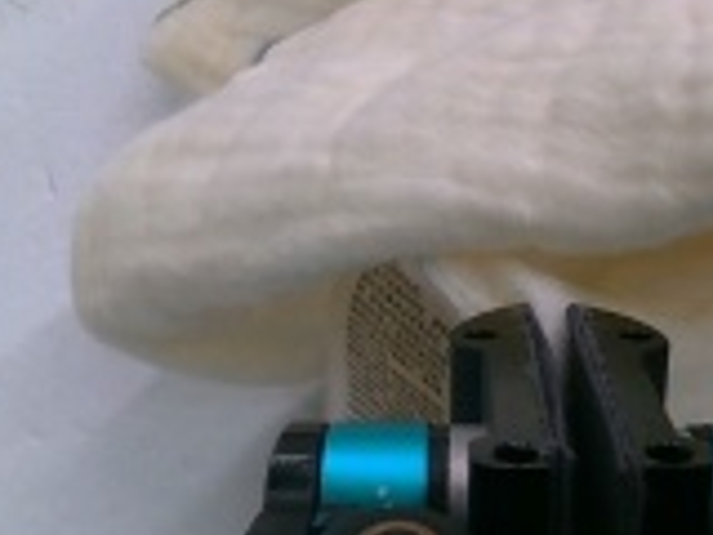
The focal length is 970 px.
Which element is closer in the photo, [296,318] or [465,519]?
[465,519]

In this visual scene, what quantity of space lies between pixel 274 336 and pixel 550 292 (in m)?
0.039

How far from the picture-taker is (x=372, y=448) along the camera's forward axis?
8.4 cm

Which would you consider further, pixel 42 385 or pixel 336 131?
pixel 42 385

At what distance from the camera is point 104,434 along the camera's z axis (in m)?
0.154

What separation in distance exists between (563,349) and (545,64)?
0.105 ft

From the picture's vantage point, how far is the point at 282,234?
112mm

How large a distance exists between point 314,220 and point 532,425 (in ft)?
0.126

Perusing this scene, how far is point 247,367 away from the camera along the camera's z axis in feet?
0.463

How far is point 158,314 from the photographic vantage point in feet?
0.417

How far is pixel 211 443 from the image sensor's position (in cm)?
15.3

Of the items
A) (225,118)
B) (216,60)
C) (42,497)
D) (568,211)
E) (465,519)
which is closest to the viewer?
(465,519)

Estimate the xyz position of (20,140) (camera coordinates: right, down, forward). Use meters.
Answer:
(-0.061, -0.023, 0.189)

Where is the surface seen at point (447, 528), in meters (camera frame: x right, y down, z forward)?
(0.007, 0.020, 0.071)

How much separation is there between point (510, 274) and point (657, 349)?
2.4cm

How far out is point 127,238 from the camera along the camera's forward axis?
0.124 metres

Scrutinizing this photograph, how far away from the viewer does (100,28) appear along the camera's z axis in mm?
205

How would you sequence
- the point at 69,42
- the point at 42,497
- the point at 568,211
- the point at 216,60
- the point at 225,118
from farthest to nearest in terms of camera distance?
the point at 69,42
the point at 216,60
the point at 42,497
the point at 225,118
the point at 568,211

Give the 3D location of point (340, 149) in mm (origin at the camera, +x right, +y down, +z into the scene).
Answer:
(-1, -13, 110)

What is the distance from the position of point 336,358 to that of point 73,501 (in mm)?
49

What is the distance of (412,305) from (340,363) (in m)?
0.017

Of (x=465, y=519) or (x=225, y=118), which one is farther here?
(x=225, y=118)

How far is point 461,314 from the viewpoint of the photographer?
0.358 ft
